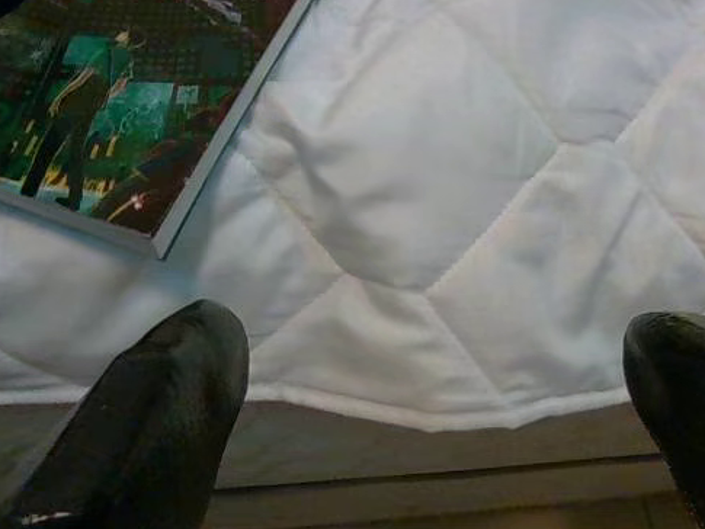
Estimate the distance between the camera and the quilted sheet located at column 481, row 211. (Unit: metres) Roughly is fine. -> 0.23 m.
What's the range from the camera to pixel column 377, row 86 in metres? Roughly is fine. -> 0.24 m.
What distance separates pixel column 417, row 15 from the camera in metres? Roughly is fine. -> 0.25 m.
